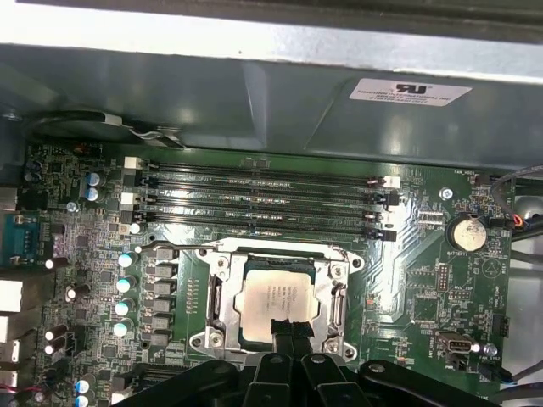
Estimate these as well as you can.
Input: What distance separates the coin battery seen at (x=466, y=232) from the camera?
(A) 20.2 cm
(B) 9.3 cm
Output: (A)
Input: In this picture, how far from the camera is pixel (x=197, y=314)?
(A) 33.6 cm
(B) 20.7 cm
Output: (B)
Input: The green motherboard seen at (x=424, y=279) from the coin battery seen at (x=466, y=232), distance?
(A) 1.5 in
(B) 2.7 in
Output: (A)
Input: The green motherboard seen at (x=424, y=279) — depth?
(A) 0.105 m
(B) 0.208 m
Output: (B)
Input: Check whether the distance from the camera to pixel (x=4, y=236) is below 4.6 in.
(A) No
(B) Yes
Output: (A)
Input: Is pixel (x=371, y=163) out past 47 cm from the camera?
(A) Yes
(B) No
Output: (B)
